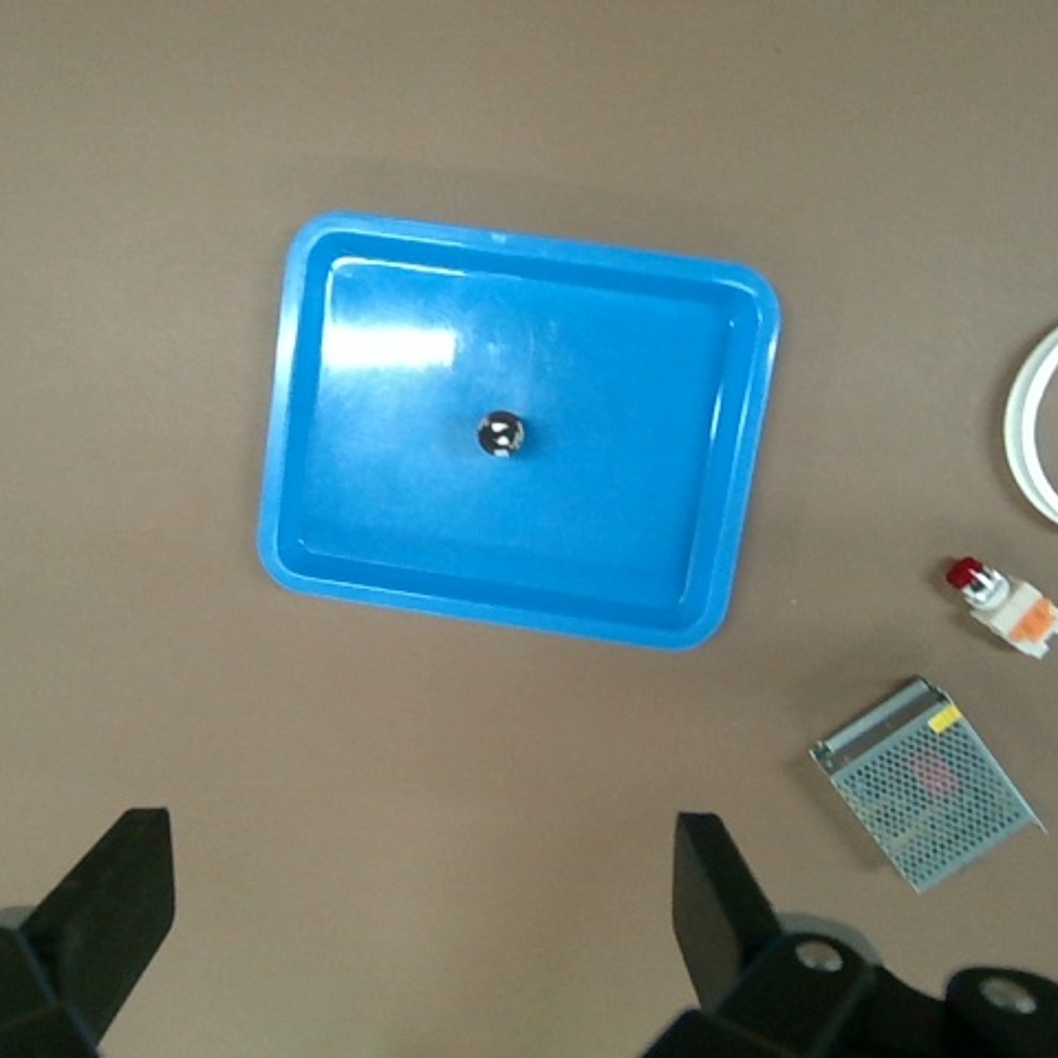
Operator: If a camera's view just spans the perforated metal box located at [913, 765], would the blue tray located at [629, 358] at that same distance fit inside it too?
Robot: no
Operator: If the blue tray located at [629, 358] and the perforated metal box located at [913, 765] were each laid flat in a case, which would need the shorter case, the blue tray located at [629, 358] or the perforated metal box located at [913, 765]?
Robot: the perforated metal box
